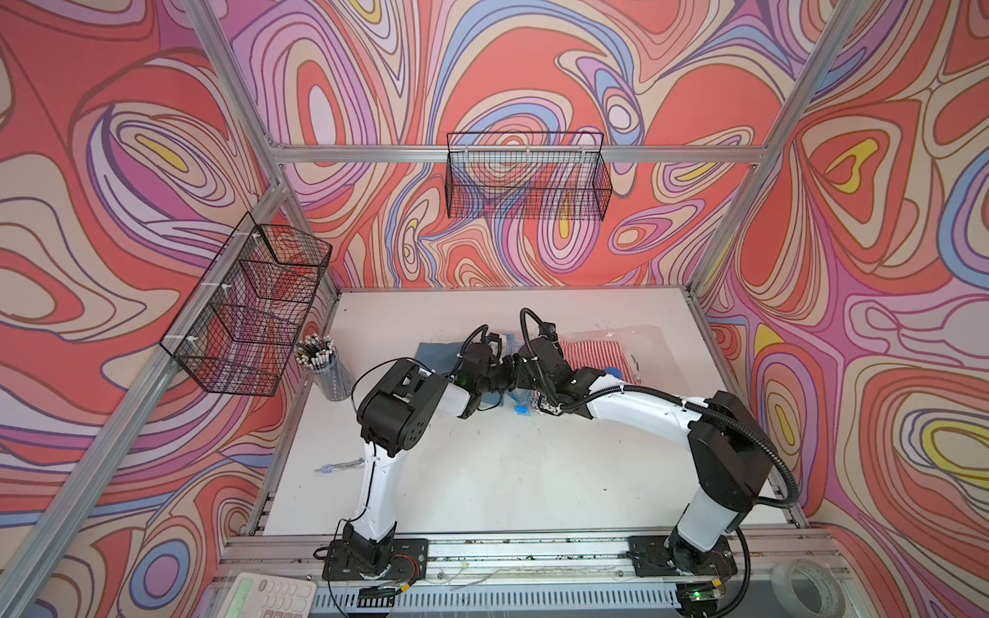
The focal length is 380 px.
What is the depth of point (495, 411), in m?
0.893
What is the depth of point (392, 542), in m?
0.669
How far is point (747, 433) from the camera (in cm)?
48.3
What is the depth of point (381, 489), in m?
0.599
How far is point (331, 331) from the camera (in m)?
1.134
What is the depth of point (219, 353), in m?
0.721
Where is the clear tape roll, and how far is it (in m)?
(804, 588), 0.722 m
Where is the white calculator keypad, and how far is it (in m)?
(250, 589), 0.691 m
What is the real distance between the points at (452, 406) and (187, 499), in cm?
49.5
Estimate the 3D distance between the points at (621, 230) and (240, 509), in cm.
117.9
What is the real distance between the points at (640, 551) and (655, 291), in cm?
80.4
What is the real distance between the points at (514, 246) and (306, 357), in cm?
64.8
